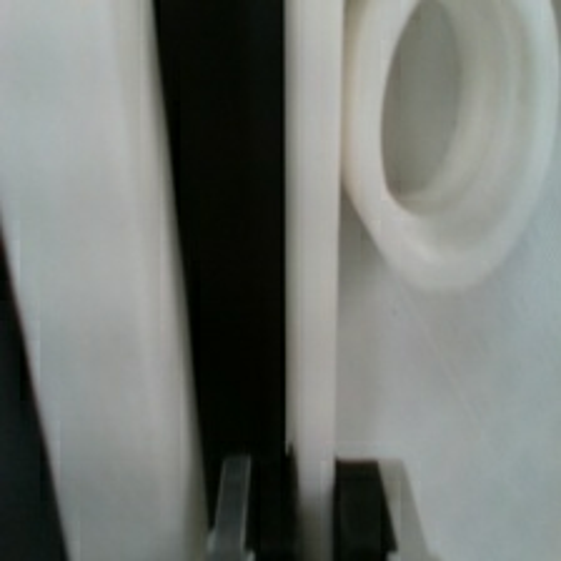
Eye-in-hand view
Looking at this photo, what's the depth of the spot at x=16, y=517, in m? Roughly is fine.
~0.10m
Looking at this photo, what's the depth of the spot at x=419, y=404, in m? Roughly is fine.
~0.09m
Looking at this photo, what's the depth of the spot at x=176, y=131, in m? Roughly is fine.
~0.09m
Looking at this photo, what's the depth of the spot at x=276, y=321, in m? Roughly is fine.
~0.08m
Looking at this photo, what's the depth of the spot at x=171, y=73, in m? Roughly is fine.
~0.09m
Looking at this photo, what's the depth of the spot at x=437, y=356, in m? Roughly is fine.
~0.09m
